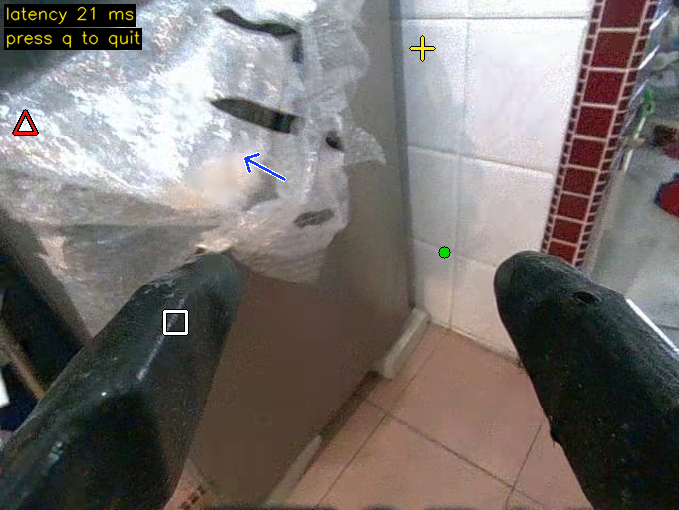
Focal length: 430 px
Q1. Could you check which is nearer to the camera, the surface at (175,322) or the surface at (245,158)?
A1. That would be the surface at (175,322).

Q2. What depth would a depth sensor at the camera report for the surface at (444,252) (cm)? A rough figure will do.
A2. Maybe 94 cm.

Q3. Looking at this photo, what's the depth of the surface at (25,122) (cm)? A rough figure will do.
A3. 30 cm from the camera.

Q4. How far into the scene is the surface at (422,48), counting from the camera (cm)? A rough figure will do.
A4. The camera is 73 cm from the surface at (422,48).

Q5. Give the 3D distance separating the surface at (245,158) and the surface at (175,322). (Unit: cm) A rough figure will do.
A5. roughly 31 cm

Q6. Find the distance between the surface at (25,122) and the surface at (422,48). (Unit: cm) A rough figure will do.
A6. Straight line: 61 cm.

